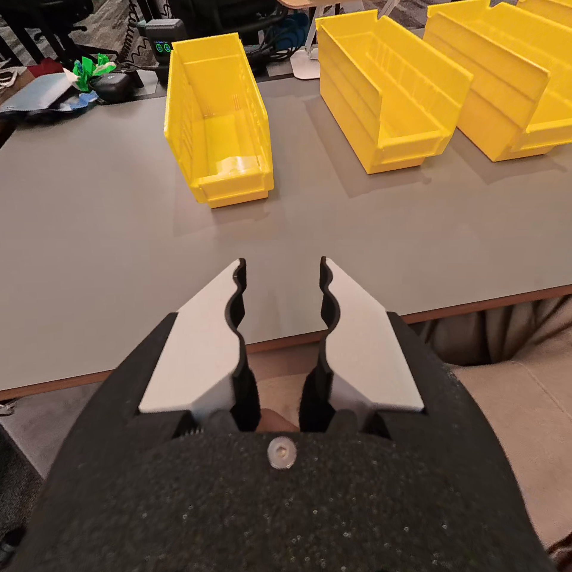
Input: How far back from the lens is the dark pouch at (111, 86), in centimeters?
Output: 49.1 cm
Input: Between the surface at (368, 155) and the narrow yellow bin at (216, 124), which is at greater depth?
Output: The narrow yellow bin at (216, 124)
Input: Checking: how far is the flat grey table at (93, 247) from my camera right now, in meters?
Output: 0.304 m
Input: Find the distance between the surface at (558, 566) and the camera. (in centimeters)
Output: 16.5 cm
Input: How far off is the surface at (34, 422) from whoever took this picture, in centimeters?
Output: 35.0 cm
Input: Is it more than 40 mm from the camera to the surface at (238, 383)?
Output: Yes
